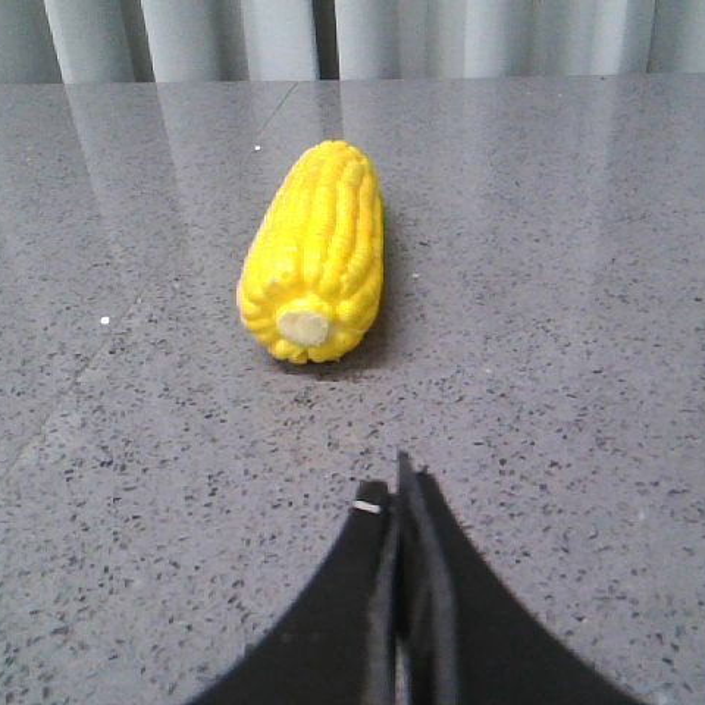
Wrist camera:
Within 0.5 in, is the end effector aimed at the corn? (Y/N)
N
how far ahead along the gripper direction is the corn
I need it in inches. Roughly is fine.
Close to 5 in.
